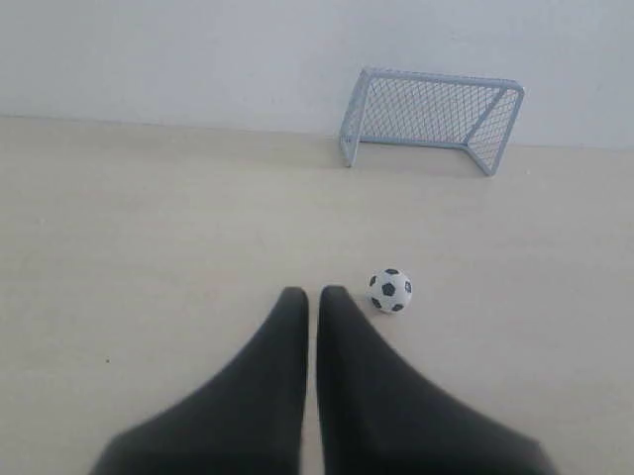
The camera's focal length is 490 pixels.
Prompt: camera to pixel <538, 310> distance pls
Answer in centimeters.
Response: ~42 cm

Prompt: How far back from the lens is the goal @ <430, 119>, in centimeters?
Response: ~69 cm

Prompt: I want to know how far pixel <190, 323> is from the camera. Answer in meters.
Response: ~0.36 m

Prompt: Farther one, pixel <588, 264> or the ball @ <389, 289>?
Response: Pixel <588, 264>

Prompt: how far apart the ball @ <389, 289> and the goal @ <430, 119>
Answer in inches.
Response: ~15 in

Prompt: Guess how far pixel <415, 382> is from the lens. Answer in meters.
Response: ~0.07 m

